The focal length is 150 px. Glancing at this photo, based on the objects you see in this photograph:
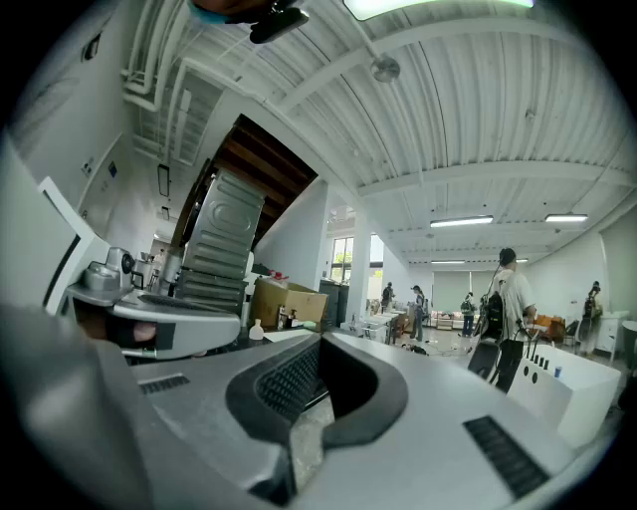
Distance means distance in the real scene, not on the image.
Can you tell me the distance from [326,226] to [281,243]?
2.743 feet

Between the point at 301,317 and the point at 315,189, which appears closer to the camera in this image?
the point at 301,317

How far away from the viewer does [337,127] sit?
1.412m

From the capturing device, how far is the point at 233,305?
1075 millimetres

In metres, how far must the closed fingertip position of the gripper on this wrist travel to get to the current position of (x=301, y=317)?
1.280

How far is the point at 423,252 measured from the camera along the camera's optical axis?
444.8 cm

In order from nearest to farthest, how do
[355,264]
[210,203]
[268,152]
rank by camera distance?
[210,203]
[268,152]
[355,264]

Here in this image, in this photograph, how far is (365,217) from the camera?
2.546m

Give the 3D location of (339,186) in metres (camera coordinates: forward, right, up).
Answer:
(2.088, 0.263, 1.057)

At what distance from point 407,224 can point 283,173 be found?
2.980 metres

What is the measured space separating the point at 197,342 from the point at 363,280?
2.344 m

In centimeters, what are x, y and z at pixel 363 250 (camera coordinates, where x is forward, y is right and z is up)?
(242.3, 68.7, 12.9)

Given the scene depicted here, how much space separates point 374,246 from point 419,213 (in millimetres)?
2189

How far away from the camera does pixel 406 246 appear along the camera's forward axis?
448.3cm

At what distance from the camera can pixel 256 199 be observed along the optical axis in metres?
1.247

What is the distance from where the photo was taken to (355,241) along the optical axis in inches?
100.57

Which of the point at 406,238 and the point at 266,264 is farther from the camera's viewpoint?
the point at 406,238

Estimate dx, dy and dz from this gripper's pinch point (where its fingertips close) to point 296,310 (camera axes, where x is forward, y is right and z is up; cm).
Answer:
(105.4, -20.1, -36.3)

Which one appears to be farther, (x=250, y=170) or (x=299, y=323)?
(x=250, y=170)

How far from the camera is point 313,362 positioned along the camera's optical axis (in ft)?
0.305

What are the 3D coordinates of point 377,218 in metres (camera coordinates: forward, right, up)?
(3.104, 1.210, 0.864)

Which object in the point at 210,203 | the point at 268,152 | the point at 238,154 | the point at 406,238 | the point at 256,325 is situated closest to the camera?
the point at 256,325

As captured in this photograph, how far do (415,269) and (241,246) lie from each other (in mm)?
5484

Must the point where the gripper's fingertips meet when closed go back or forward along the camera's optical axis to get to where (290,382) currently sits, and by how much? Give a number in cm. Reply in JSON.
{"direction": "back", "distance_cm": 3.7}

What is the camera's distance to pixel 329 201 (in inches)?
81.26

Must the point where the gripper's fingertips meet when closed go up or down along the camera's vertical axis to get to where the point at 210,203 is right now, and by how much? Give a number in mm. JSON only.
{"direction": "up", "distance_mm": 460}

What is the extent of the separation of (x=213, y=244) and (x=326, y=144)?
1.688m
